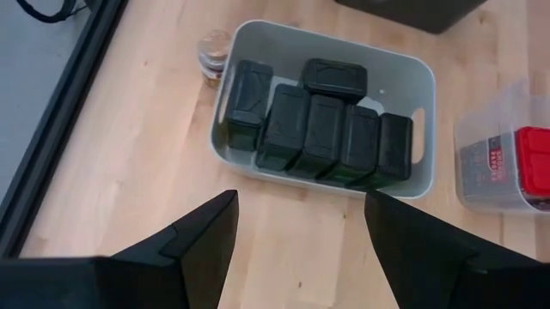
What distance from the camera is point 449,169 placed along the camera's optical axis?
0.334 metres

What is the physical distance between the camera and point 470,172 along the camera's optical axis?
1.035ft

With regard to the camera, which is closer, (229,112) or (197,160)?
(229,112)

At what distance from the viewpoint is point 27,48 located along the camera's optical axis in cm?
100.8

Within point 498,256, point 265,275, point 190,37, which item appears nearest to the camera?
point 498,256

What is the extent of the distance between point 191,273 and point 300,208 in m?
0.240

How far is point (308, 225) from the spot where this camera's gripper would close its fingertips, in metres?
0.193

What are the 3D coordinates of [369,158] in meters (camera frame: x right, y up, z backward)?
(0.076, -0.001, -0.228)

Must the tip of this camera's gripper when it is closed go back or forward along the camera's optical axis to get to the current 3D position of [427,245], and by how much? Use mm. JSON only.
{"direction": "back", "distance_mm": 39}

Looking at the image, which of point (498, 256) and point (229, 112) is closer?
point (498, 256)

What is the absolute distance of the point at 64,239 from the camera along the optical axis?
0.848 ft

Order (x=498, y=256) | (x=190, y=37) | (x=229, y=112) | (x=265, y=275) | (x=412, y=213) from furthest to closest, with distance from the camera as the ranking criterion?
(x=190, y=37) → (x=265, y=275) → (x=229, y=112) → (x=412, y=213) → (x=498, y=256)

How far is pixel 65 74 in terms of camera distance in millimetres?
275

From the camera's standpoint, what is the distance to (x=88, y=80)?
11.52 inches

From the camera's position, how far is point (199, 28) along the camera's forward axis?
330 mm

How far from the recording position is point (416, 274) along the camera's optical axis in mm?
75

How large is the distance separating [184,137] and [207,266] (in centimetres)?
24.4

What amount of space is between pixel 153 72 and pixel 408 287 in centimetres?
31.8

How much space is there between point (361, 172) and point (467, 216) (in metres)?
0.188

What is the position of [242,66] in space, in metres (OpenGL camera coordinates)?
(-0.029, 0.075, -0.230)

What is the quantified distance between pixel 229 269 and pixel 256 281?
0.095ft

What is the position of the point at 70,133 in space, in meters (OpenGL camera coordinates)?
(-0.211, 0.024, -0.280)

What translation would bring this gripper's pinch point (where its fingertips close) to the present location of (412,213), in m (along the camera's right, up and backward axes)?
(0.030, 0.003, 0.028)

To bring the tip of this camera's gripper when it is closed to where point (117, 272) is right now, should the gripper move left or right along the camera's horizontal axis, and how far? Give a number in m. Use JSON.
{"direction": "left", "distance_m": 0.033}

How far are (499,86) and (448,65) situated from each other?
0.256ft

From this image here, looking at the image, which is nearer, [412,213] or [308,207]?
[412,213]

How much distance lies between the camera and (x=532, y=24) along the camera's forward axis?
0.410 m
